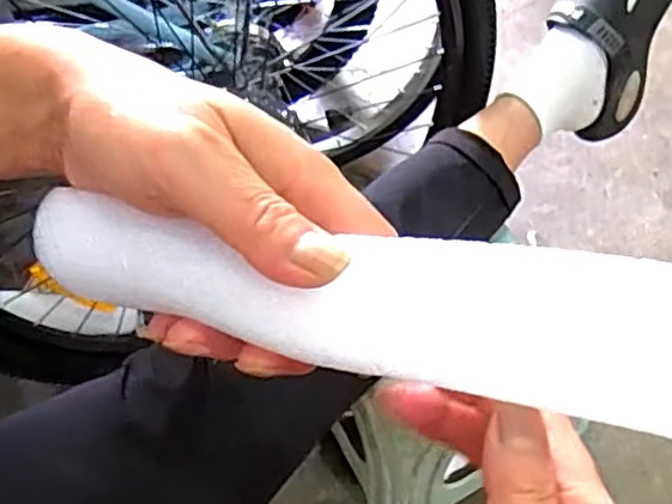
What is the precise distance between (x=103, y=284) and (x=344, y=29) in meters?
0.721

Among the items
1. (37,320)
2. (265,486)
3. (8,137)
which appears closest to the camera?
(8,137)

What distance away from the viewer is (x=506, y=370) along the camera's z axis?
219 millimetres

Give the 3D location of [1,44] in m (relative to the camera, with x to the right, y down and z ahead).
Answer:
(-0.122, -0.076, 0.270)

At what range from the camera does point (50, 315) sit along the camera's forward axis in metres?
0.764

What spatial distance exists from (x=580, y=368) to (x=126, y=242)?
0.159 meters

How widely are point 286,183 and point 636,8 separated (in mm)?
647

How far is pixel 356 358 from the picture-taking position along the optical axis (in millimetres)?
238

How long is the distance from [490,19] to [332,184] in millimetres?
563

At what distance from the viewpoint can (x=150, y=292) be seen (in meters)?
0.266

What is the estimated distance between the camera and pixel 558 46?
76.3 cm

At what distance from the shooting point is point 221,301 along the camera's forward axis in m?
0.251

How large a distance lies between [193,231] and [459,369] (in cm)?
10.2

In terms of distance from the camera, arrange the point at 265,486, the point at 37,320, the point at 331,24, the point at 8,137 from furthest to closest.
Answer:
the point at 331,24
the point at 37,320
the point at 265,486
the point at 8,137

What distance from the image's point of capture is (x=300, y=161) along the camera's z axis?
251 millimetres

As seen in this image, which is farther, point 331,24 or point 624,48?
point 331,24

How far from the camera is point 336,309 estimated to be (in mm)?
236

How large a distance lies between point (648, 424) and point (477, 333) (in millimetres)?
54

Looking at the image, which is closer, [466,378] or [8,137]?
[466,378]

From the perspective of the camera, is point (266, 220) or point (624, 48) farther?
point (624, 48)

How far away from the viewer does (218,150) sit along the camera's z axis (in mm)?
234

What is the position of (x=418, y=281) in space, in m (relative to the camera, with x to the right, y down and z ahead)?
(0.026, 0.009, 0.225)

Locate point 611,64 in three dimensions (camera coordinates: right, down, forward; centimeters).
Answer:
(30.0, -20.4, 77.1)
